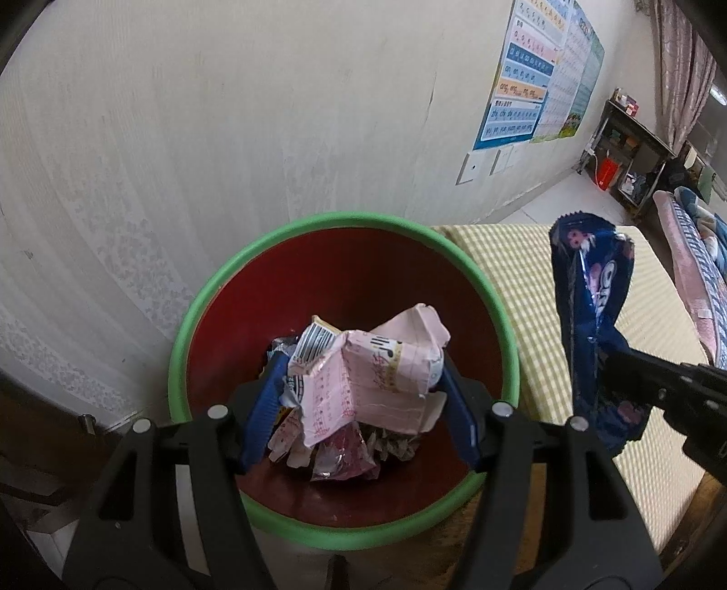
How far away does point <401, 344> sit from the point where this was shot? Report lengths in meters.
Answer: Estimated at 0.102 meters.
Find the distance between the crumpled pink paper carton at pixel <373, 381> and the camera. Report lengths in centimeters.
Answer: It's 10.7 centimeters away.
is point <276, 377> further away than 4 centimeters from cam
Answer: Yes
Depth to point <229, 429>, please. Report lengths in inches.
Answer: Around 2.7 inches.
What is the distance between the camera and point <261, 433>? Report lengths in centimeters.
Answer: Close to 7.5 centimeters.
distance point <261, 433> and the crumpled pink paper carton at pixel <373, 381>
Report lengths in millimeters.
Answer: About 49 millimeters, straight-line.
